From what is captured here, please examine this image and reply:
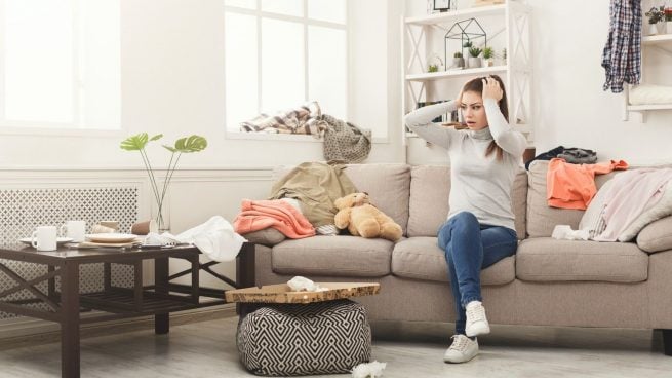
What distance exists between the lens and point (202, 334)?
4215mm

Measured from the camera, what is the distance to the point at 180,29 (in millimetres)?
4609

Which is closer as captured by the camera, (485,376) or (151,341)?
(485,376)

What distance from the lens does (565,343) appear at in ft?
12.7

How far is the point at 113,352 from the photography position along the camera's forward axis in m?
3.79

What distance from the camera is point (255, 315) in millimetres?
3309

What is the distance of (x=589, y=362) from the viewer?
3.46 metres

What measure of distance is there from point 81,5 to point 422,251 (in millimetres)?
2122

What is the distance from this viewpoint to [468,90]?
3.81 meters

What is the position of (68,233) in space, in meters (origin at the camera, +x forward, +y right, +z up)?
(3.75, -1.11, -0.19)

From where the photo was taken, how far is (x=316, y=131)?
534 centimetres

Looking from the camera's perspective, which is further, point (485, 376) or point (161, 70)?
point (161, 70)

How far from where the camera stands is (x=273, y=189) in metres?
4.53

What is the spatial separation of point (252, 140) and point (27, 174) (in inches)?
55.0

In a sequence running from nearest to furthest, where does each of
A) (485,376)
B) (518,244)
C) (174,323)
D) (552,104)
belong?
(485,376) < (518,244) < (174,323) < (552,104)

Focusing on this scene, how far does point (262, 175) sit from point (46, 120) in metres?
1.17

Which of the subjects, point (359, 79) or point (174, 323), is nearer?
point (174, 323)

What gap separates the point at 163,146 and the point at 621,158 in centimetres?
254

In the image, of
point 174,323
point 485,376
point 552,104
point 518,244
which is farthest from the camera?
point 552,104

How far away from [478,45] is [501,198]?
6.84ft

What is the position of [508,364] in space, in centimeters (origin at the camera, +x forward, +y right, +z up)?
(343, 66, -67)

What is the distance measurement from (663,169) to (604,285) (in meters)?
0.64

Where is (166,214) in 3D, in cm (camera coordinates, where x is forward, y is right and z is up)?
(449, -84, -13)
